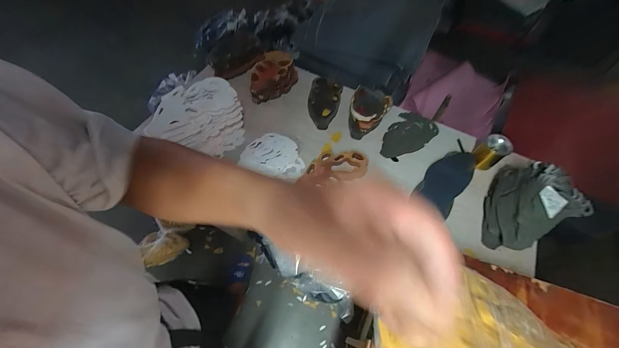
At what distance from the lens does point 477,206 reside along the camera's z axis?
0.770 meters

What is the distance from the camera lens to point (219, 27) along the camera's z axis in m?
2.139

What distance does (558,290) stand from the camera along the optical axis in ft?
1.743

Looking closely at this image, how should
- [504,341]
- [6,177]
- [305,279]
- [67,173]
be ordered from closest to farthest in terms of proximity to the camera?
[6,177] → [67,173] → [504,341] → [305,279]

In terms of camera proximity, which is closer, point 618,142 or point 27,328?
point 27,328

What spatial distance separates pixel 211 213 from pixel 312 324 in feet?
4.027

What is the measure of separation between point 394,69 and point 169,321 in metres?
1.351

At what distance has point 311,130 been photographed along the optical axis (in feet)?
3.105

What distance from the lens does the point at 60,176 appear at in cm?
25.5

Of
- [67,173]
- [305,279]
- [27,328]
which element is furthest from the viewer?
[305,279]

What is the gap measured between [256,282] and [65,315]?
3.837 feet

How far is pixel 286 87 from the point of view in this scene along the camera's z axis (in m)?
0.974

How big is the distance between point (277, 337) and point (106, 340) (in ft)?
3.769

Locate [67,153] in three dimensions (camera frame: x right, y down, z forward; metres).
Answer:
(-0.226, -0.019, 0.253)

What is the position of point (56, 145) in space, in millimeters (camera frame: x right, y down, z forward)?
(-232, -26, 250)

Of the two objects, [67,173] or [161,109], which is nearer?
[67,173]

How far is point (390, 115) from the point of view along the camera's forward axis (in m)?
0.914

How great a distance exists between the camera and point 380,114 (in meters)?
0.856

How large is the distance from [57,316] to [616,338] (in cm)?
82.6

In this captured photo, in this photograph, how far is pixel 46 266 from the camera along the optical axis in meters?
0.229

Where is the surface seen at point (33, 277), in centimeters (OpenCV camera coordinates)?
(-21.7, 8.2, 21.4)

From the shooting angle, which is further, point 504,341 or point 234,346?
point 234,346

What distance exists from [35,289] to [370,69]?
4.764ft
